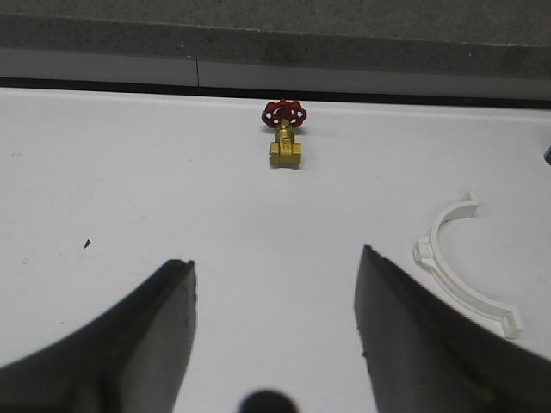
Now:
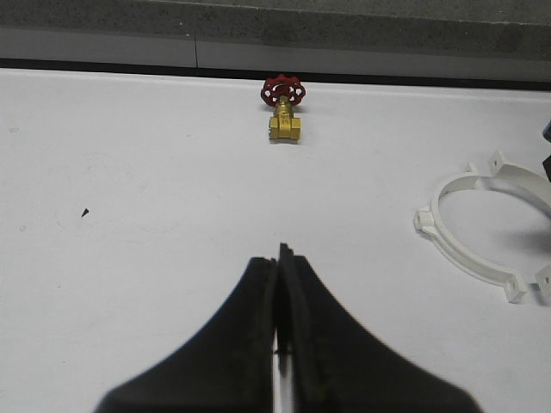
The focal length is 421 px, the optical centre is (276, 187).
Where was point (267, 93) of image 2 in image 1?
[268, 115]
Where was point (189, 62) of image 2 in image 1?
[191, 81]
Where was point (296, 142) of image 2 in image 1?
[297, 167]
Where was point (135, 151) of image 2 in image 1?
[136, 176]
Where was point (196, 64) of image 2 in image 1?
[198, 83]
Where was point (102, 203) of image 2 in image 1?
[104, 233]
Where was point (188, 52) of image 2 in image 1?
[189, 72]
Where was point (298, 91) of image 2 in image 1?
[299, 114]
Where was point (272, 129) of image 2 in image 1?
[273, 154]
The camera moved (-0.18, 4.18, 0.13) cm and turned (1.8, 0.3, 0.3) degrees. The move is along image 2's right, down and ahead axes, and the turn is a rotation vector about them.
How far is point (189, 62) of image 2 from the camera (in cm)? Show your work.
Same point in image 1: (191, 81)
Lens distortion: small
Corrected for the turn = (191, 81) rotated by (-1.8, -0.3, -0.3) degrees = (189, 95)
Shift in y = 95 - 62 = 33 px
Pixels from centre = 95 - 187 = -92 px
Depth = (focal length × move down - pixels from centre × move ahead) / shift = (421 × 4.18 - (-92) × 0.13) / 33 = (1759.78 - (-11.96)) / 33 = 1771.74 / 33 = 53.7 cm
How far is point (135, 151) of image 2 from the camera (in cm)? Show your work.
Same point in image 1: (136, 176)
Lens distortion: small
Corrected for the turn = (136, 176) rotated by (-1.8, -0.3, -0.3) degrees = (134, 190)
Shift in y = 190 - 151 = 39 px
Pixels from centre = 190 - 187 = 3 px
Depth = (focal length × move down - pixels from centre × move ahead) / shift = (421 × 4.18 - 3 × 0.13) / 39 = (1759.78 - 0.39) / 39 = 1759.39 / 39 = 45.1 cm
